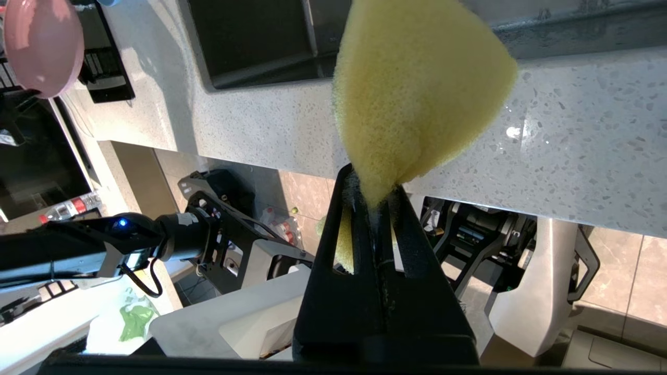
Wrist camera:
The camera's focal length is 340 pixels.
What's the range from the camera to the surface at (612, 157)?
(A) 266 mm (B) 190 mm
Answer: B
Would you say the surface at (474, 311) lies more than 2000 mm from where the camera is?
(A) No (B) Yes
Answer: A
Compare the surface at (190, 251) with the surface at (312, 124): which one is closer to the camera?
(A) the surface at (190, 251) (B) the surface at (312, 124)
Answer: B
